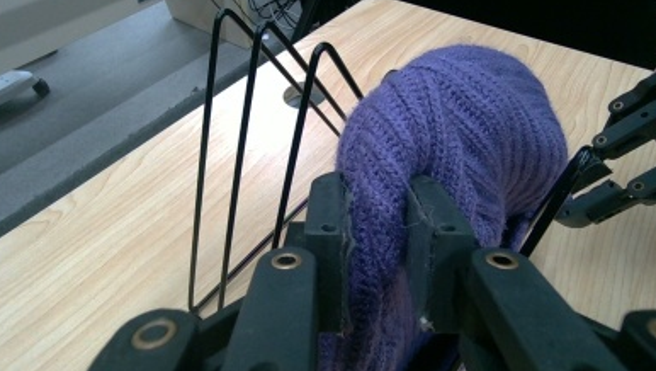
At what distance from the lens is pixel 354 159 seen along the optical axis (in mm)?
108

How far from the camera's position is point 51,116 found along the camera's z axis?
135.7 cm

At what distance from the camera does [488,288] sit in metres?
0.062

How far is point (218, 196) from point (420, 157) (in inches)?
10.03

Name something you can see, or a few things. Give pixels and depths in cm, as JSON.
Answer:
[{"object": "knit", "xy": [381, 234], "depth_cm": 9.2}]

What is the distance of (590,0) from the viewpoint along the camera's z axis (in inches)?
39.26

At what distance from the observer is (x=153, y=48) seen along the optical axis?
5.286 ft

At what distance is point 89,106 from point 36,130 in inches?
7.29

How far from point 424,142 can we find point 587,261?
0.234 m

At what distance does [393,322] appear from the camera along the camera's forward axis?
0.095m

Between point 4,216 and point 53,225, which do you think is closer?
point 53,225

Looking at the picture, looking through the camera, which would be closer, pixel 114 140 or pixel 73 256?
pixel 73 256

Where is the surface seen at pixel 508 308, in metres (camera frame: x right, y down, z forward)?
(0.028, 0.019, 0.057)

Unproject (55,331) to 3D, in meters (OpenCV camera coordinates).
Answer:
(-0.192, 0.102, 0.262)

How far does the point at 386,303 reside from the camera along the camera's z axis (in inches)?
3.62

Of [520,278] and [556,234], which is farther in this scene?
[556,234]

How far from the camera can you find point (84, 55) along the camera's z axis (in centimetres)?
161.9

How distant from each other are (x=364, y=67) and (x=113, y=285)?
336 millimetres
